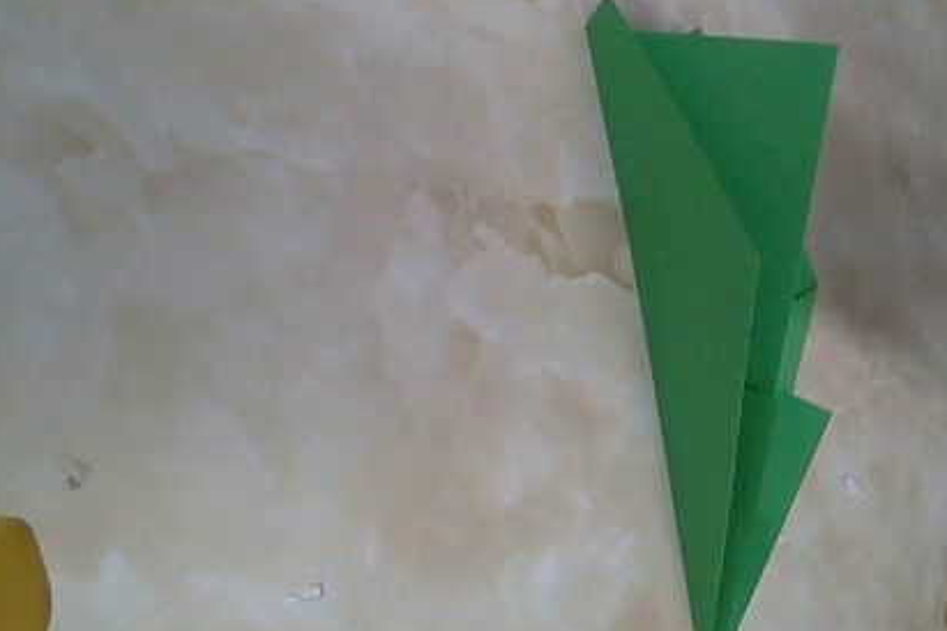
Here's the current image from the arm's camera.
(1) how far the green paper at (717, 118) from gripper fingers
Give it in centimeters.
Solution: I'd put it at 20.1 cm.
